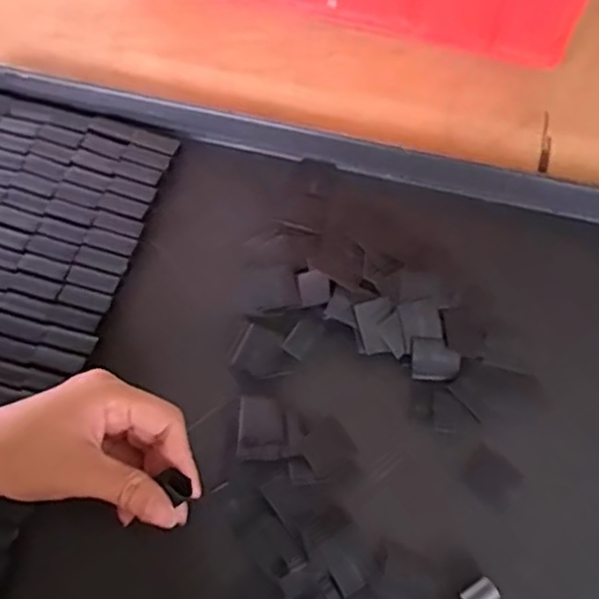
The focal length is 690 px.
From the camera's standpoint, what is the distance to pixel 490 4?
53.6 centimetres

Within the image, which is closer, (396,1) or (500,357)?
(500,357)

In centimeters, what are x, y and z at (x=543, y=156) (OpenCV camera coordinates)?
(19.2, -11.0, 54.2)

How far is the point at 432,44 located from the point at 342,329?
27.8 centimetres

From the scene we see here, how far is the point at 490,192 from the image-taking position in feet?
1.667

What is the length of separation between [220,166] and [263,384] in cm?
17.7

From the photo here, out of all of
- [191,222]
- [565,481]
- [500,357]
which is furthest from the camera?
[191,222]

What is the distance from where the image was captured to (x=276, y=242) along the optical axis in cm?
49.0

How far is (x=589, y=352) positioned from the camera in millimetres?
459

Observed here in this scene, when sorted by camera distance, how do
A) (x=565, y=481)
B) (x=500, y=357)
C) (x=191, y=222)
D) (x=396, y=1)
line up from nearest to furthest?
1. (x=565, y=481)
2. (x=500, y=357)
3. (x=191, y=222)
4. (x=396, y=1)

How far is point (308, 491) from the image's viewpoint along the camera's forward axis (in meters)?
0.398

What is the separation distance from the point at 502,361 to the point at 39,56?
43.2 centimetres

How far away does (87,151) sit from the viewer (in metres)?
0.512

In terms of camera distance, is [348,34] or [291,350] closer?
[291,350]

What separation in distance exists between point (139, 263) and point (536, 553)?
1.010 feet

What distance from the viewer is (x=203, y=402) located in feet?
1.411

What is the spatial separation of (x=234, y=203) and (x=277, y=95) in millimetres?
120

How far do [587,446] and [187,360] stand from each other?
0.257m

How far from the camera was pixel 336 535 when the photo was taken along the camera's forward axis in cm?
38.9

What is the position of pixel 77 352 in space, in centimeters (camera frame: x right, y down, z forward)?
(-13.6, 3.4, 43.4)

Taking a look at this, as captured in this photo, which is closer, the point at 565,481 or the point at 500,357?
the point at 565,481

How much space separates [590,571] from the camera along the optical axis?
0.377 m

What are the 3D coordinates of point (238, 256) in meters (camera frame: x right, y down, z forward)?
(-0.041, -0.028, 0.482)
